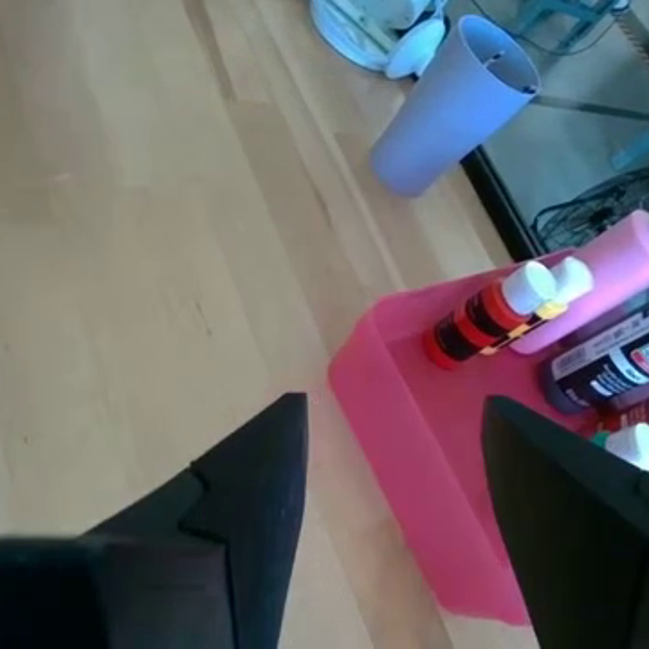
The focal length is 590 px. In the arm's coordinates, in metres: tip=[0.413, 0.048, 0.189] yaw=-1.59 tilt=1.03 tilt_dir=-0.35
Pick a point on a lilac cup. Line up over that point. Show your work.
Lilac cup: pixel (449, 105)
Spot straight below the gripper: (148, 586)
Error right in the image ≈ 0.133 m
Error up in the image ≈ 0.321 m
Image right, in the arm's axes = (cos(yaw), sin(yaw)) = (cos(-1.59), sin(-1.59)) = (-0.019, -1.000)
Image up, in the arm's axes = (-sin(yaw), cos(yaw)) = (1.000, -0.019)
Move = error right × image right + error up × image up = 0.133 × (-0.019, -1.000) + 0.321 × (1.000, -0.019) = (0.318, -0.139) m
Target = tip + move = (0.413, 0.048) + (0.318, -0.139) = (0.731, -0.091) m
Length of the move = √(0.318² + (-0.139)²) = 0.347 m
Already lined up (within 0.02 m)? 0.347 ≥ 0.02, so no
